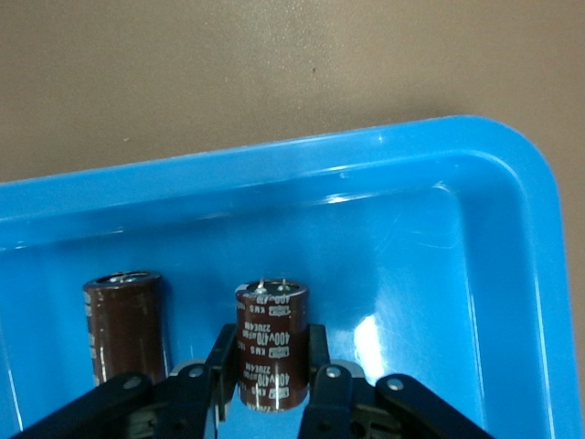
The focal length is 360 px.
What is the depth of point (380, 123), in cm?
15.9
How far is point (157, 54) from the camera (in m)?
0.156
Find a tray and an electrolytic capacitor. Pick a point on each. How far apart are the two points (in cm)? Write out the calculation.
Tray: pixel (512, 273), depth ≈ 14.3 cm
Electrolytic capacitor: pixel (272, 344), depth ≈ 13.2 cm
Offset across the image ≈ 10.0 cm
Depth offset = 14.3 − 13.2 = 1.1 cm
Straight-line distance = √(offset across the image² + depth offset²) = √(10.0² + 1.1²) = 10.1 cm
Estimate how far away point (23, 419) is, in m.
0.163
